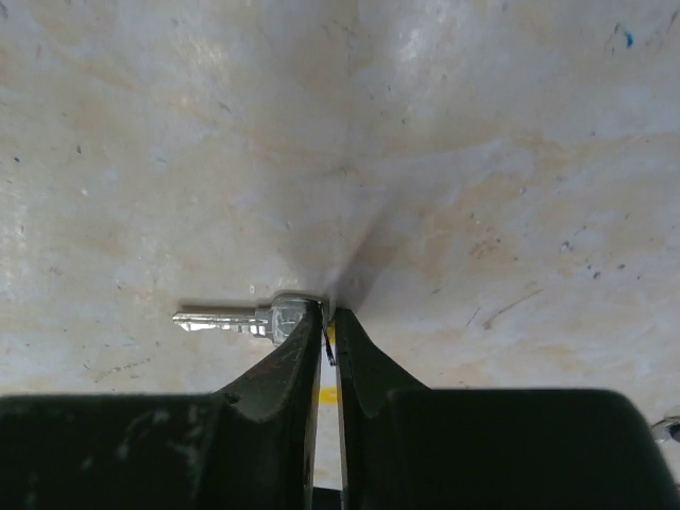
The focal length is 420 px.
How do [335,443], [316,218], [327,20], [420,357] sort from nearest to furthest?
[327,20] < [316,218] < [420,357] < [335,443]

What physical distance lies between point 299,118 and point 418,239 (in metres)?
0.051

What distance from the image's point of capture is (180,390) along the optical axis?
0.181m

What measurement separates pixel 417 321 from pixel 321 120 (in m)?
0.084

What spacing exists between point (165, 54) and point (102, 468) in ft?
0.278

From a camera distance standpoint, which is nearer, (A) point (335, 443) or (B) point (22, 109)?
(B) point (22, 109)

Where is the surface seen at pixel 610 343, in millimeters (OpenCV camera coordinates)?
(110, 35, 168)

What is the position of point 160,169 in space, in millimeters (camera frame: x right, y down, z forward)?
(-46, -23, 107)

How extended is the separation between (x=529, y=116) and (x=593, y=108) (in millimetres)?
15

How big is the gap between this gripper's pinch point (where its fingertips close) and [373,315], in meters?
0.016

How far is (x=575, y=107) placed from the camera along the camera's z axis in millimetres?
99

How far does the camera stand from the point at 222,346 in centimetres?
16.0

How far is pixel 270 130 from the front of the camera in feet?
0.330

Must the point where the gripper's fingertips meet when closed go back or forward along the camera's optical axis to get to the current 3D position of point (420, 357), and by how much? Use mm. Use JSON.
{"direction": "forward", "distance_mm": 20}

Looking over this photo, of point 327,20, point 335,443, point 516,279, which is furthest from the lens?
point 335,443

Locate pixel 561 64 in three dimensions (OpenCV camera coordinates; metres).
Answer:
(0.050, -0.043, 0.092)

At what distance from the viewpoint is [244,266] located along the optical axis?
0.430ft

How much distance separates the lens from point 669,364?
18.1 centimetres

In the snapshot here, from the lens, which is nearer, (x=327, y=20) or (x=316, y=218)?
(x=327, y=20)

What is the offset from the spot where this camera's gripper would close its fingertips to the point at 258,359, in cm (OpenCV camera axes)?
(-2.9, 2.0, 1.8)

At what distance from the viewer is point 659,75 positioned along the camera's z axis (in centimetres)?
9.4

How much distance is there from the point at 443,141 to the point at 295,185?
40 mm

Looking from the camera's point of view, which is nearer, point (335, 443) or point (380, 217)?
point (380, 217)

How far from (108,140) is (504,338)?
0.487 ft

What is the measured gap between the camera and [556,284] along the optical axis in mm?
142

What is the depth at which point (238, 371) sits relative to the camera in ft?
0.564

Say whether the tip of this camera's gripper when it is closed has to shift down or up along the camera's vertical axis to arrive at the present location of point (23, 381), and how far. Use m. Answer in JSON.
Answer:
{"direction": "down", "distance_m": 0.031}
